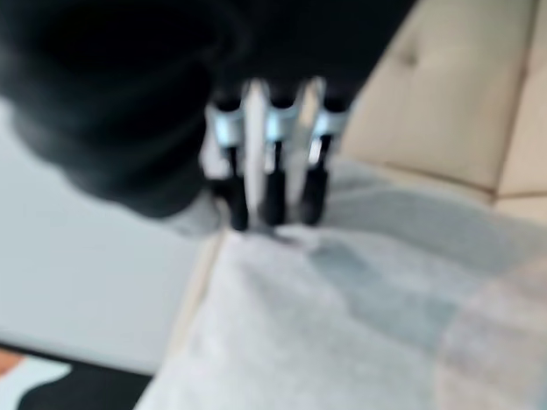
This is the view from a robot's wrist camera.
- Give the depth of the surface at (x=238, y=52) relative to the camera. I need it in inches. Format: JSON
- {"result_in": 2.6}
- Range to the surface at (x=305, y=366) in inches? Format: JSON
- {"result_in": 4.6}
- What depth does the camera see the surface at (x=474, y=293) at in inches? Format: JSON
- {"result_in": 4.4}
- The surface at (x=139, y=147) vs the surface at (x=535, y=243), which is nearer the lens? Format: JSON
- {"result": "surface at (x=139, y=147)"}
- I need the actual distance from the surface at (x=305, y=366) to the surface at (x=139, y=147), not the on-screen one. I need it in inches. Format: JSON
- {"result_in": 4.3}
- Looking at this photo, what's the depth of the surface at (x=427, y=398) in inches? Format: JSON
- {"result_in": 4.2}
